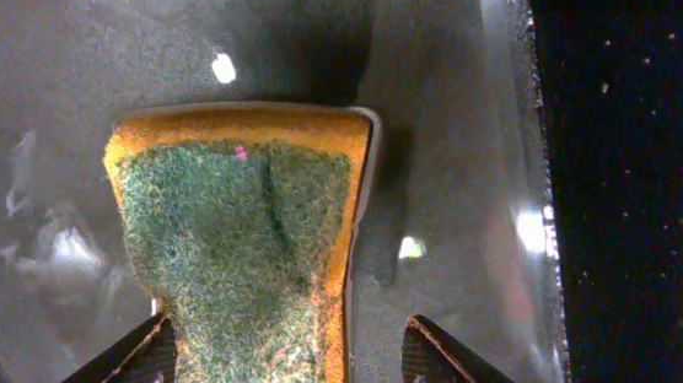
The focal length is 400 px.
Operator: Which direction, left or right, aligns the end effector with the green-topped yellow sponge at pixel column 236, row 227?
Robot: Left.
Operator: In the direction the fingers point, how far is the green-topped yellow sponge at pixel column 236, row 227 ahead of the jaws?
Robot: 0.6 cm.
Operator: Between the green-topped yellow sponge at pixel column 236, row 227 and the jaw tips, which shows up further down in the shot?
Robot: The jaw tips.
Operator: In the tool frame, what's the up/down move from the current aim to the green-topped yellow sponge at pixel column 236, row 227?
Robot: Up 2.6 cm.
